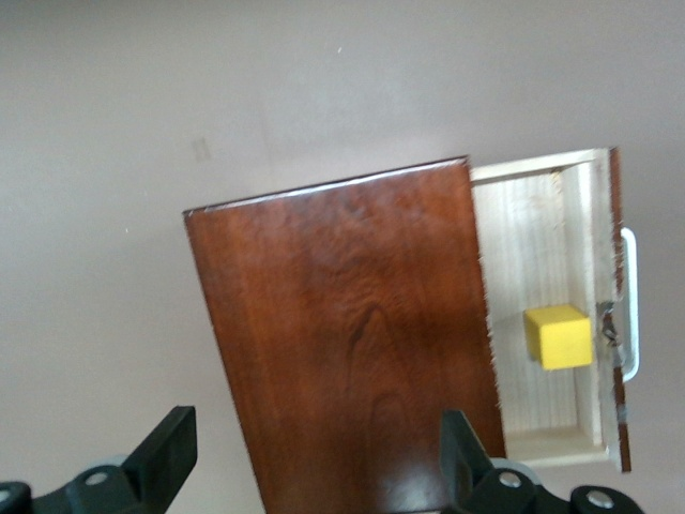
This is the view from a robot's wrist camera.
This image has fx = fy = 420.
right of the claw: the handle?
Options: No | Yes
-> Yes
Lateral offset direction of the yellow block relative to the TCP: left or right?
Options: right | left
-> right
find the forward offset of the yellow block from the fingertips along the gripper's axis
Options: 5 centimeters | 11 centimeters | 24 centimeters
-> 24 centimeters
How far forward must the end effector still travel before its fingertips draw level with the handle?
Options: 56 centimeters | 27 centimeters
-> 27 centimeters
